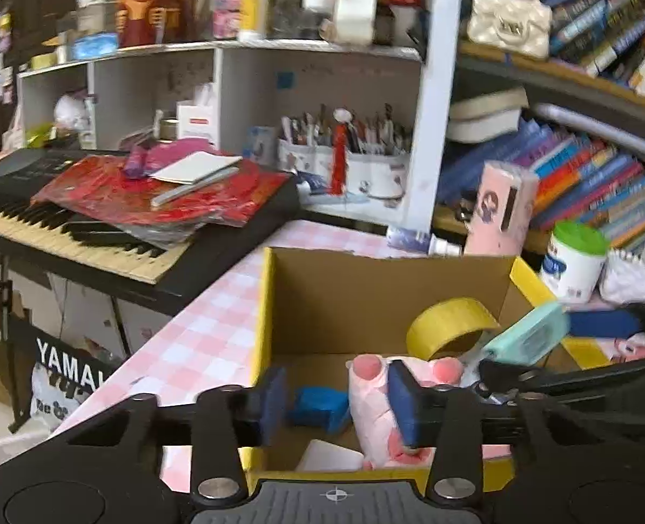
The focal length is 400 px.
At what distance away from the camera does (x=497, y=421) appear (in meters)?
0.081

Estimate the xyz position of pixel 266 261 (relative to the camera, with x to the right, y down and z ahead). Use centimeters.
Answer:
(-4.5, 0.0, 32.1)

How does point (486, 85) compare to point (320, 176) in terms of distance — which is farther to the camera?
point (320, 176)

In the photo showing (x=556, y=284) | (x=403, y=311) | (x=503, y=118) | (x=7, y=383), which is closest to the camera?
(x=403, y=311)

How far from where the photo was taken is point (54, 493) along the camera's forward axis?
49 millimetres

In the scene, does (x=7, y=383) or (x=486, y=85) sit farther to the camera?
(x=7, y=383)

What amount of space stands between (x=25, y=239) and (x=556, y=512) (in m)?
0.772

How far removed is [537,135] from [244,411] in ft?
2.268

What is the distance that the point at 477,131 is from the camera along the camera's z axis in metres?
0.598

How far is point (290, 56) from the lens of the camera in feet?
2.938

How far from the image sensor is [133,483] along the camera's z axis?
0.056m

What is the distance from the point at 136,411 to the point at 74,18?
1.217 meters

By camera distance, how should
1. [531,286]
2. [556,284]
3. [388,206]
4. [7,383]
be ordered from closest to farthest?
[531,286] → [556,284] → [388,206] → [7,383]

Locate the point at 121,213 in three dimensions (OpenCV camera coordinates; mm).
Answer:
(-299, -73, 543)

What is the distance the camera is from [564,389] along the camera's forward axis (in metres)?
0.134

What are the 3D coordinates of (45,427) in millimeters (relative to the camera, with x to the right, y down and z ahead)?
(-878, 506, 966)

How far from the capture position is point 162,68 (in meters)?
1.007

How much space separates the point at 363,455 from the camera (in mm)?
264

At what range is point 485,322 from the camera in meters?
0.332

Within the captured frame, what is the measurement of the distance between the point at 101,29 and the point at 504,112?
111.2 cm

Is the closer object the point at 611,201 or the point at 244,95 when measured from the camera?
the point at 611,201

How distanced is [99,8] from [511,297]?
129.5 centimetres

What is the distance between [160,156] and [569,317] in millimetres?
737
